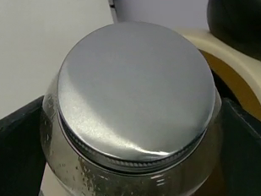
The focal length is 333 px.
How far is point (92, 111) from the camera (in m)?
0.101
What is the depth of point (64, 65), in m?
0.109
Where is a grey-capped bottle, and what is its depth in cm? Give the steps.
Pixel: (133, 94)
Edges: (50, 166), (215, 87)
Span in pixels = √((215 - 50)² + (166 - 87)²) = 183 px
Physical span ≈ 6.3 cm
Depth = focal length × physical span / span in pixels = 333 × 6.3 / 183 = 11.5 cm
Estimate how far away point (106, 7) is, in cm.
63.5
